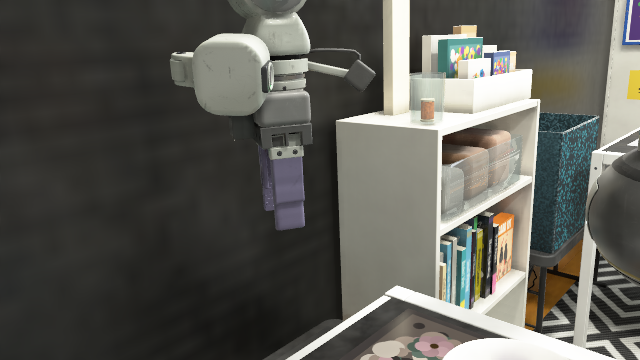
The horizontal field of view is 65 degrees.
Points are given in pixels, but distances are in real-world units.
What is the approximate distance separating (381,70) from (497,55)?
315 millimetres

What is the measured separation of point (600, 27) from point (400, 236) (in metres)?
2.429

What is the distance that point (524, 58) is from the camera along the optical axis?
7.007 ft

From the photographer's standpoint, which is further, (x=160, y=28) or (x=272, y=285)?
(x=272, y=285)

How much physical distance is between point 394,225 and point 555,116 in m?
1.052

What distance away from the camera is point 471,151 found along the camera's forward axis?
1.303 meters

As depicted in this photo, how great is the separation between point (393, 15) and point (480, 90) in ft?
0.940

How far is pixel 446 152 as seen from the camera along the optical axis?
131.3 centimetres

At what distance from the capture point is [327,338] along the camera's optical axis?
64.9cm

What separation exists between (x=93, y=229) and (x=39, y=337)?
7.47 inches

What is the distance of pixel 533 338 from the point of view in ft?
2.047

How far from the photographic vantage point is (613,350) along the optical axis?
1.817 meters

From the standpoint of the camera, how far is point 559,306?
2.126 metres

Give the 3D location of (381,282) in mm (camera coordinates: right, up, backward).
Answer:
(154, -256, -1262)

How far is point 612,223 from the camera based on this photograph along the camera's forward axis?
0.695 meters

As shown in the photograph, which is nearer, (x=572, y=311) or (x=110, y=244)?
(x=110, y=244)

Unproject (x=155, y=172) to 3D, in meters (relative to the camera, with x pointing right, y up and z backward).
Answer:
(-0.304, 0.014, -0.932)

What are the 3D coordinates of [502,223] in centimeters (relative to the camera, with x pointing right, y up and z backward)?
(54.7, -13.0, -151.2)

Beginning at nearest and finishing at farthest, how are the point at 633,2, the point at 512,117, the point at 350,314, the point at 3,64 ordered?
the point at 3,64
the point at 350,314
the point at 512,117
the point at 633,2

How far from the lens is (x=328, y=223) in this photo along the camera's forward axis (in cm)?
132.7

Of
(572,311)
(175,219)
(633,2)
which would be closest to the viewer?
(175,219)

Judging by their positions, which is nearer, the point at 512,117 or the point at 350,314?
the point at 350,314

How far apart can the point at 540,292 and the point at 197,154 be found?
130.6cm
